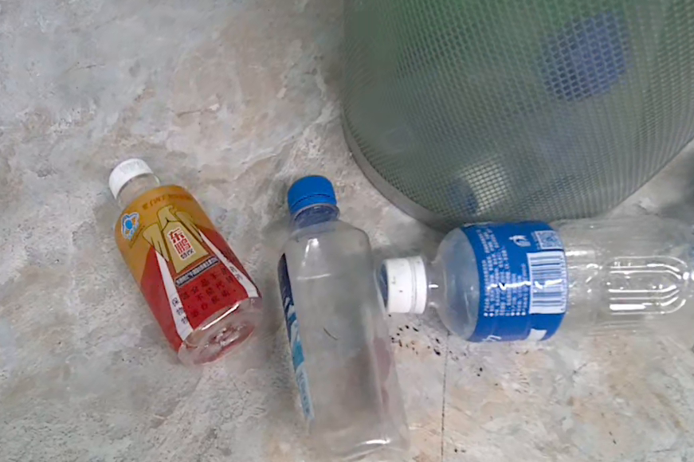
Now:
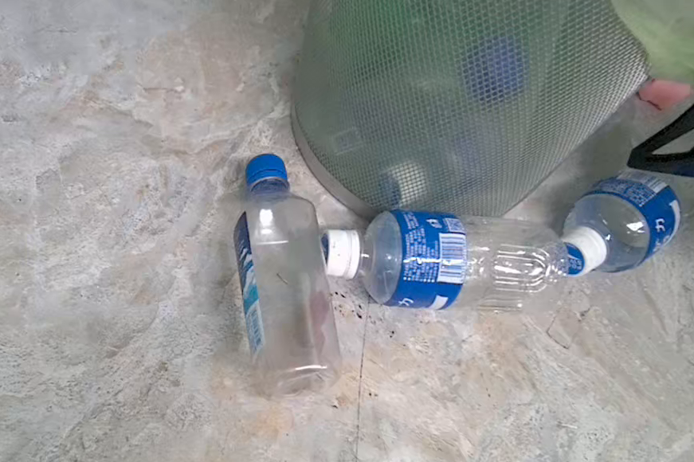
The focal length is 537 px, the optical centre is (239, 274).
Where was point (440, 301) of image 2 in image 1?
[537, 334]
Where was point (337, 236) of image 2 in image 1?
[397, 268]
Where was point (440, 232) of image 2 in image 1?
[528, 251]
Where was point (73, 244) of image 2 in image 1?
[113, 303]
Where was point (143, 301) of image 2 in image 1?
[188, 359]
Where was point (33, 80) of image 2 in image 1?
[64, 126]
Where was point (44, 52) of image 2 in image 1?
[74, 93]
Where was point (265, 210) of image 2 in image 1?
[312, 242]
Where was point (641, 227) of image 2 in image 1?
out of view
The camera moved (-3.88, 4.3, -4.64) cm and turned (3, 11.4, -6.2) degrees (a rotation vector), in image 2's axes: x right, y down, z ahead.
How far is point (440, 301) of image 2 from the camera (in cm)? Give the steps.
Match in image 1: (537, 334)
Lens distortion: small
Without the rotation = (537, 334) rotated by (-3, -11.4, 6.2) degrees = (403, 381)
Shift in y = 381 - 301 = 80 px
Pixels from centre = 381 - 274 = 107 px
Depth = (focal length * move down - pixels from centre * move ahead) / shift = (537 * 4.3 - 107 * (-4.64)) / 80 = (2309.1 - (-496.48)) / 80 = 2805.58 / 80 = 35.1 cm
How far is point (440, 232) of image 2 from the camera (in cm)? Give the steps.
Match in image 1: (528, 251)
Lens distortion: small
Without the rotation = (528, 251) rotated by (-3, -11.4, 6.2) degrees = (402, 303)
Shift in y = 303 - 232 = 71 px
Pixels from centre = 303 - 274 = 29 px
Depth = (focal length * move down - pixels from centre * move ahead) / shift = (537 * 4.3 - 29 * (-4.64)) / 71 = (2309.1 - (-134.56)) / 71 = 2443.66 / 71 = 34.4 cm
